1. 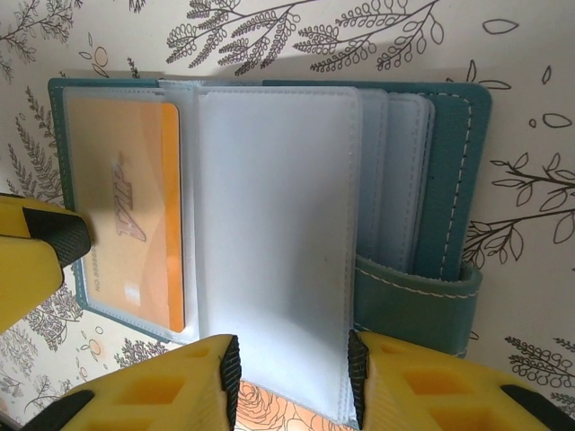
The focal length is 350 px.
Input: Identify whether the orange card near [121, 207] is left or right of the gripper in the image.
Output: left
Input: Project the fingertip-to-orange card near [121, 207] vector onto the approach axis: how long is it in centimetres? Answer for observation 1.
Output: 5
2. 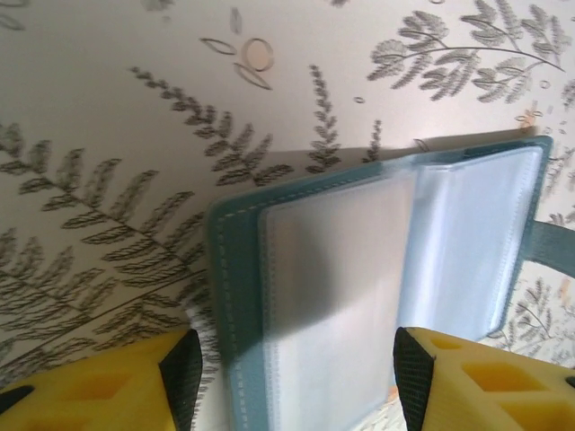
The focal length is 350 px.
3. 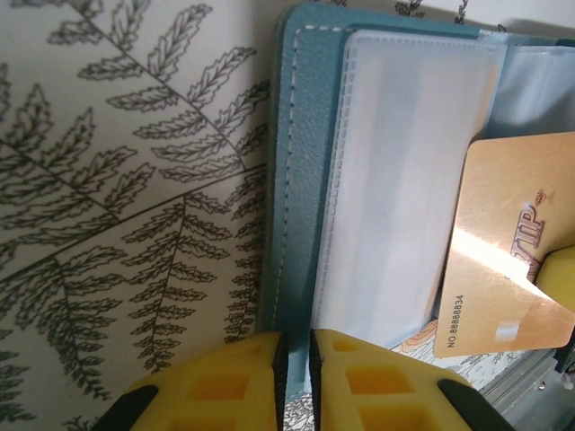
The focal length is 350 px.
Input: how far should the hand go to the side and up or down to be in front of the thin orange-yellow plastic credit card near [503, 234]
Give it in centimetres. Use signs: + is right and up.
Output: [7, 2]
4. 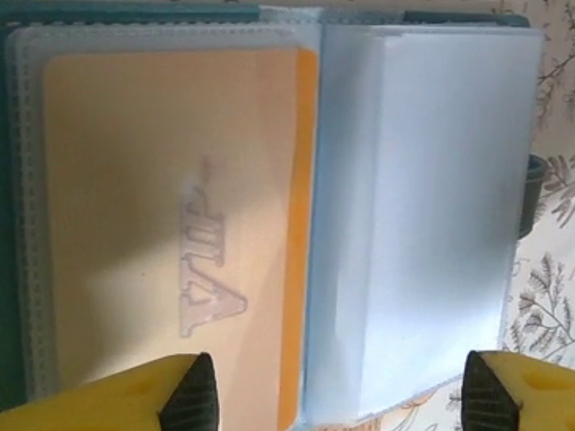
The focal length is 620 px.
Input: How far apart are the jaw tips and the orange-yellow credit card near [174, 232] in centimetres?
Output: 4
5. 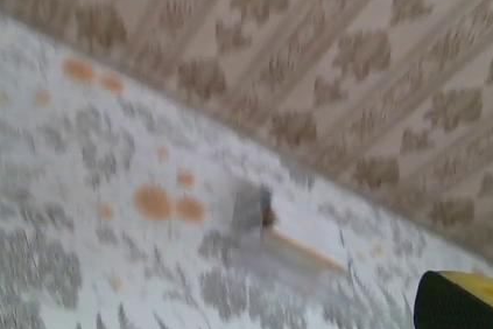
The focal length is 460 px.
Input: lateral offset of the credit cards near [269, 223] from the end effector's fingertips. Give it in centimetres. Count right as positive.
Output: 7
